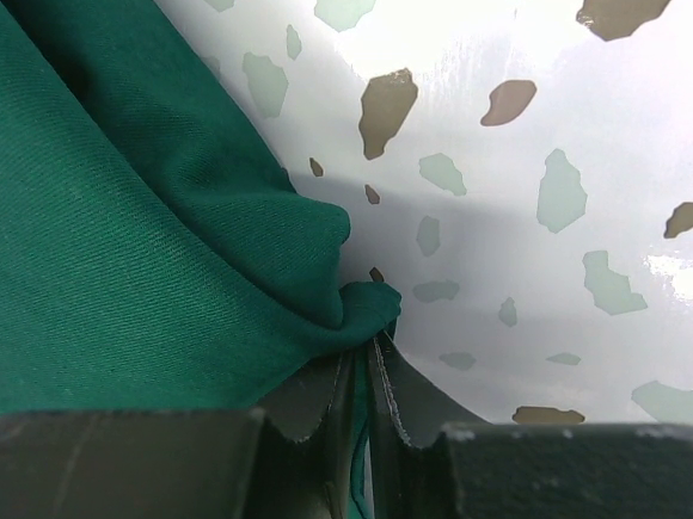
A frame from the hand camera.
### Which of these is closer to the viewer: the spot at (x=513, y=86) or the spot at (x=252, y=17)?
That would be the spot at (x=513, y=86).

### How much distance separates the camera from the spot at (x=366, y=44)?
Looks like 124 mm.

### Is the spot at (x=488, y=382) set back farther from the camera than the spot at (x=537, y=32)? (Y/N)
Y

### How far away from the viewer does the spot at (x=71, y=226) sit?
About 106 mm from the camera.

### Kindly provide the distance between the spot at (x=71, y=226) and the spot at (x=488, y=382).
~118 mm

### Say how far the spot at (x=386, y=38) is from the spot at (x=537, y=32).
I get 37 mm.

